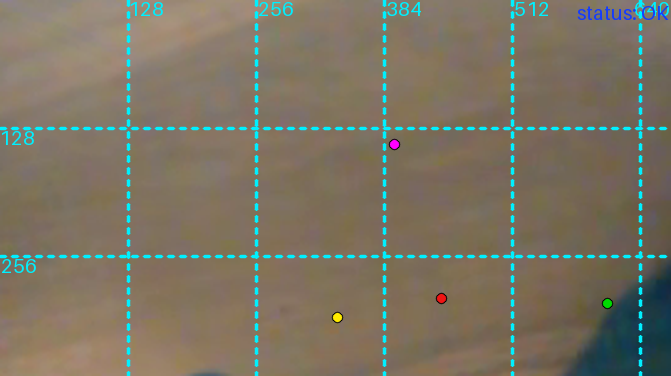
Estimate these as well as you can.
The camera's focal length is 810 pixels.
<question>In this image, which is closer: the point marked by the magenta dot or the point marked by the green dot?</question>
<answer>point marked by the green dot</answer>
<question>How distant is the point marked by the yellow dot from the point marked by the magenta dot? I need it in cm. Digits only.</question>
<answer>10.0</answer>
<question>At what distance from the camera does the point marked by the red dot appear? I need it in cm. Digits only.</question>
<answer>40.4</answer>
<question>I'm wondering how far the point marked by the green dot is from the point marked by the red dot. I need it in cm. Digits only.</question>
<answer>7.7</answer>
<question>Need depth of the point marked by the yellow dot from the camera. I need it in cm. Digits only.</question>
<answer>41.3</answer>
